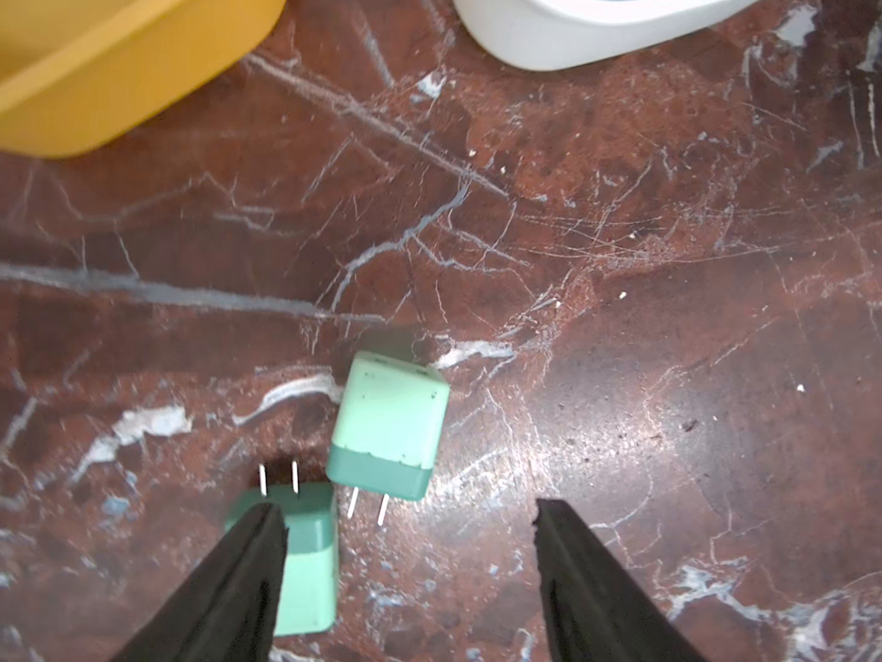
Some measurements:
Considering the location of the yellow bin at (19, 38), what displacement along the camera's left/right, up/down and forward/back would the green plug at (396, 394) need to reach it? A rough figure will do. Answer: Left: 153 mm; up: 133 mm; forward: 9 mm
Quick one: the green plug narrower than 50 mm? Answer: Yes
